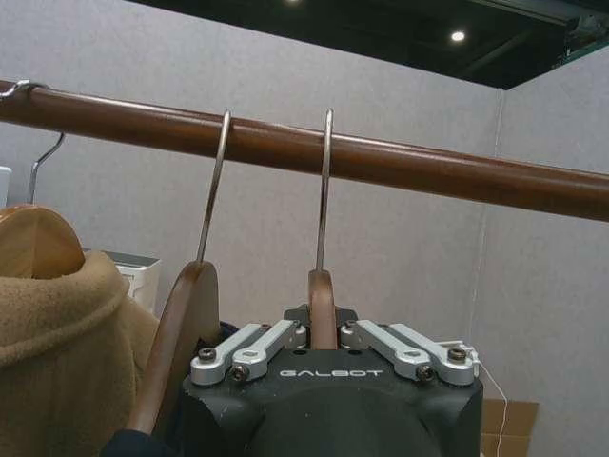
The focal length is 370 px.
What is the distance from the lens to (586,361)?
4.407ft

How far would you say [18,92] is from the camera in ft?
0.71

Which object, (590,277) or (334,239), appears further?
(334,239)

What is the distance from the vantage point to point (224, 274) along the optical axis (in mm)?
1851

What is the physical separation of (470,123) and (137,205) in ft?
5.70

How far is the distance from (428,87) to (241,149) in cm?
196.4

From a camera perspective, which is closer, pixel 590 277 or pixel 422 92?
pixel 590 277

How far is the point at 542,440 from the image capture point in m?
1.44

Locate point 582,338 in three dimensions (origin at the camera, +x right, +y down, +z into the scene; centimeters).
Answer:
(103.1, 39.3, 136.8)

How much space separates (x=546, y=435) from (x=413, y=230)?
3.314 ft

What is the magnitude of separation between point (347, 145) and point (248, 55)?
179.9 cm

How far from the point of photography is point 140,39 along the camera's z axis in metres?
1.73

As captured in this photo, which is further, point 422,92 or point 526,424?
point 422,92

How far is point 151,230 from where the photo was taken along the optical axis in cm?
179.5

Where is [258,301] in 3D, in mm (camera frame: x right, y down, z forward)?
(-218, 352, 1886)

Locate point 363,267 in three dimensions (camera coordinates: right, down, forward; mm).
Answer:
(323, 185, 1941)

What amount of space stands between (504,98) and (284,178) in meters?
1.24

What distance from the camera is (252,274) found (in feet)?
6.15

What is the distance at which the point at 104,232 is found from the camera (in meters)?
1.77

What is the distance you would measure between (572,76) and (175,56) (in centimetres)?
176.7

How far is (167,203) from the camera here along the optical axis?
1.79 metres
